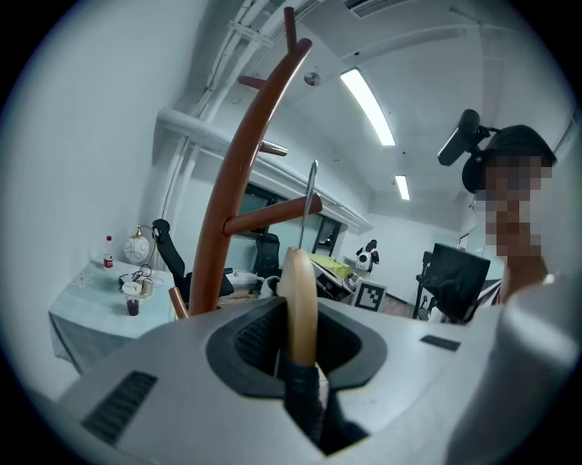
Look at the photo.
Distance of the point at (406,193) from the lens in meters? Just the number.
Answer:
2.37
Depth check: is the point at (409,154) in front of the point at (360,196) from the camera's point of view? Answer yes or no.
Answer:
yes
Please determine whether the point at (275,231) is closer to the camera than the point at (209,274). Answer yes or no.
Answer:
no
What's the depth to the point at (349,171) in meters? Just the number.
Answer:
3.13
From the camera, how far is the point at (367,210) in meters? Just the number.
Answer:
4.13
